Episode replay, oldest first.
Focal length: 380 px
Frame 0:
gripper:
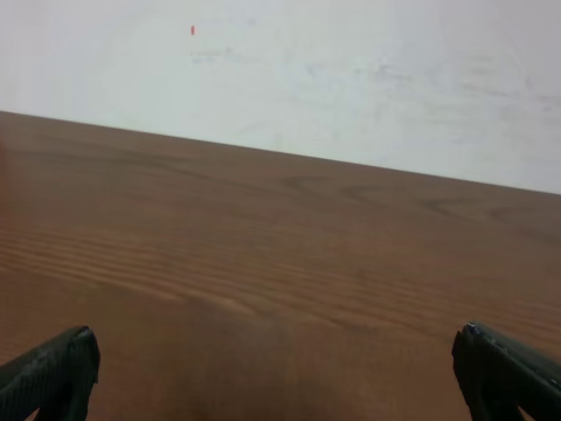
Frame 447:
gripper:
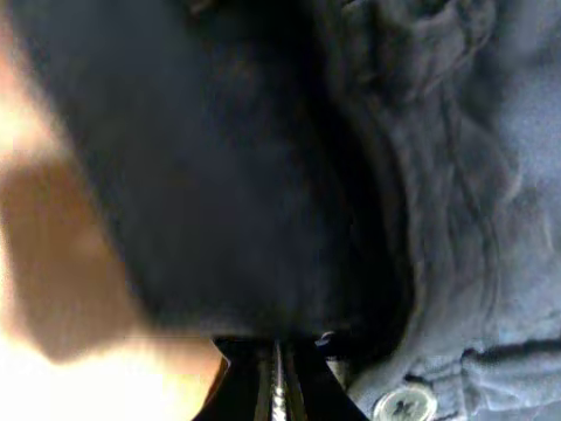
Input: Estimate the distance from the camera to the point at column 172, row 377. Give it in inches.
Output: 3.7 inches
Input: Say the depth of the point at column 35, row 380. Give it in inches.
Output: 3.2 inches
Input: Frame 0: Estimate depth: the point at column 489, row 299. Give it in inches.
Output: 14.5 inches
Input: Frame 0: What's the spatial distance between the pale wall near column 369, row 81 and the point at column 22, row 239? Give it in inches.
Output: 18.5 inches
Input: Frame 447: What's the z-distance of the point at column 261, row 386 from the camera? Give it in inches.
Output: 2.8 inches
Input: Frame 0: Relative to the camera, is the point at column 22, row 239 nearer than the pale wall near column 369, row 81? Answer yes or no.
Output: Yes
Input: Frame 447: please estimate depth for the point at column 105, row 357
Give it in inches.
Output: 3.4 inches
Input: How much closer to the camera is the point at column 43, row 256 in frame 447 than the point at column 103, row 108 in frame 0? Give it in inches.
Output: 21.1 inches
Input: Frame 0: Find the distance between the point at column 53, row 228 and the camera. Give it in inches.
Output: 15.2 inches
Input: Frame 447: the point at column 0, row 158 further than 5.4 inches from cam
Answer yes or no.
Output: No
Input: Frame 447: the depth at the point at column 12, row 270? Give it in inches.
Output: 2.9 inches
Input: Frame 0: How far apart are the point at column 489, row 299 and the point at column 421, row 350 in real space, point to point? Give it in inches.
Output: 4.4 inches
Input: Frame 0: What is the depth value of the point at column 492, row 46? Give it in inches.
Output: 19.8 inches
